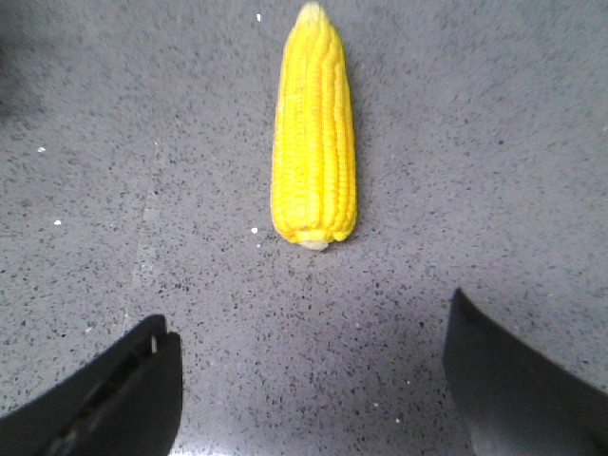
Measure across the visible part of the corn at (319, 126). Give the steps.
Physical span ~ 4.7 cm
Endpoints: (275, 126), (351, 126)
Span in pixels = 351 - 275 = 76 px
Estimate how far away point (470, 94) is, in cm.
33.9
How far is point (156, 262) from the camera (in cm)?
29.4
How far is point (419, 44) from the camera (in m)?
0.36
